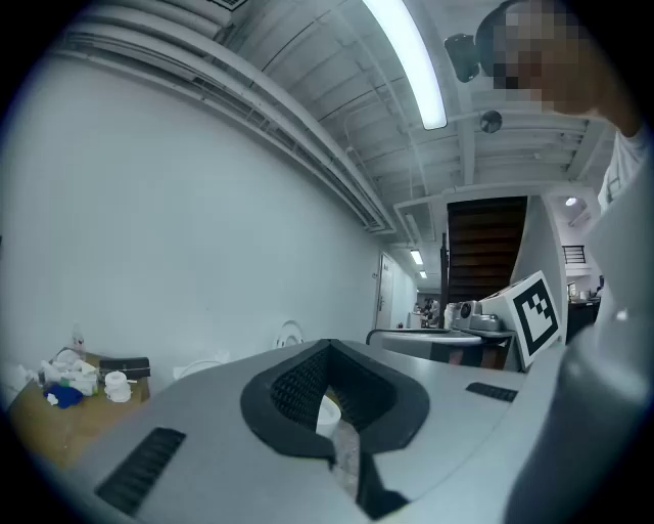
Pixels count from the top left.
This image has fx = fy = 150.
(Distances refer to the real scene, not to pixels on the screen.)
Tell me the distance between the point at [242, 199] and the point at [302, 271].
0.88 meters

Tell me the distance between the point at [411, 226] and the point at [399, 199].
0.61 meters

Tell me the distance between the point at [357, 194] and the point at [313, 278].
1.18 meters

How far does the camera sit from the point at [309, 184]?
1.69 meters

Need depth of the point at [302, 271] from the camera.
1.57 meters

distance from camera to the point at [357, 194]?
1.86 meters

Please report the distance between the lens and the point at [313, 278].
1.68 meters

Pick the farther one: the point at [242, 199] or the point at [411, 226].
The point at [411, 226]

